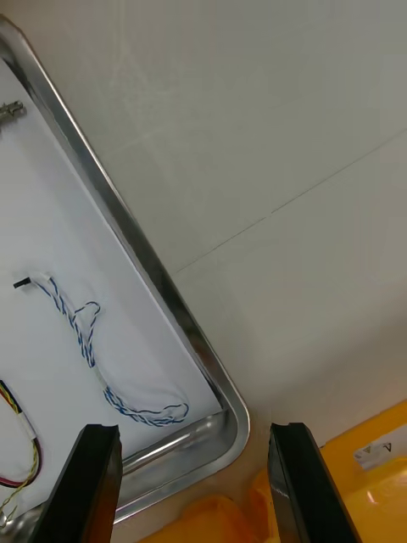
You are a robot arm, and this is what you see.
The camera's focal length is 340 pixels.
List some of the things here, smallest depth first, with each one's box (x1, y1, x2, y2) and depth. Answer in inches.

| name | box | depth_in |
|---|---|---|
| yellow plastic container | [247, 401, 407, 543] | 8.2 |
| white paper sheet | [0, 61, 220, 514] | 9.6 |
| metal tray | [0, 15, 249, 542] | 10.0 |
| yellow plastic container | [143, 495, 255, 543] | 10.4 |
| multicolored wire cable | [14, 276, 189, 427] | 10.5 |
| multicolored wire cable | [0, 380, 42, 529] | 10.8 |

